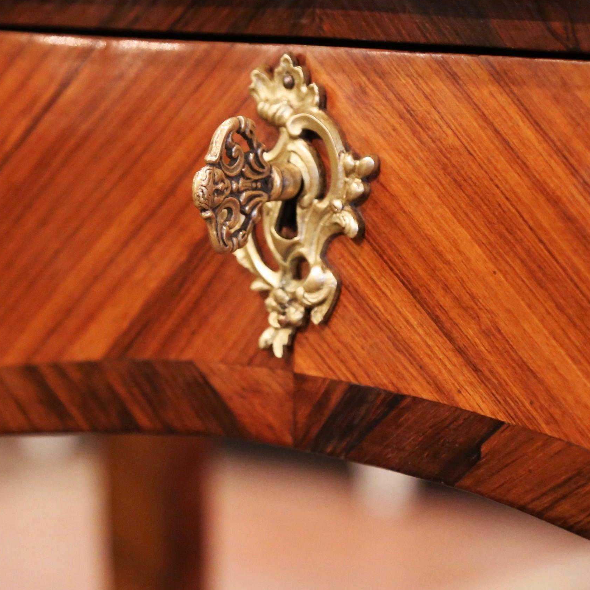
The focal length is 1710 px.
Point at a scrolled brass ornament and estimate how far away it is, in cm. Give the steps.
Pixel: (281, 183)
Endpoints: (281, 59), (283, 354)
Size in pixels = √((283 - 281)² + (354 - 59)²) = 295 px
Actual size ≈ 9.3 cm
Depth = focal length × actual size / size in pixels = 1710 × 9.3 / 295 = 53.9 cm
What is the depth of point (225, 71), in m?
0.55
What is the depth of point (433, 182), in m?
0.52
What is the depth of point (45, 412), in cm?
61.2
